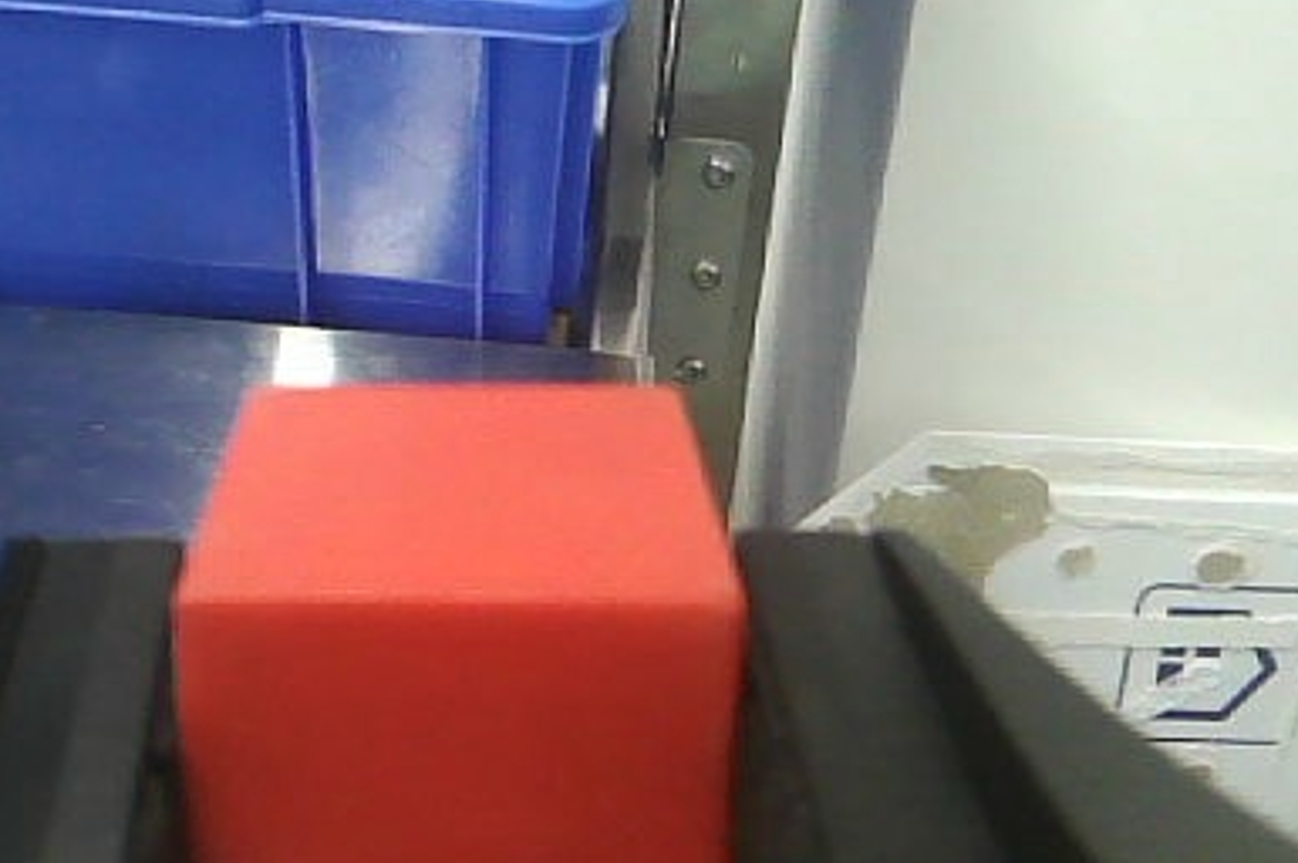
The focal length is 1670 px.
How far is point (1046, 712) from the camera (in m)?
0.085
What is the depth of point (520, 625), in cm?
9.2
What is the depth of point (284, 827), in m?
0.098
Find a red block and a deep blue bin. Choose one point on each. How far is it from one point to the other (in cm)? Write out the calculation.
Red block: at (460, 598), depth ≈ 9.1 cm
Deep blue bin: at (301, 99), depth ≈ 56.8 cm
Gap in the image plane ≈ 7.5 cm
Depth gap = 56.8 - 9.1 = 47.7 cm
Distance = √(gap in the image plane² + depth gap²) = √(7.5² + 47.7²) = 48.3 cm
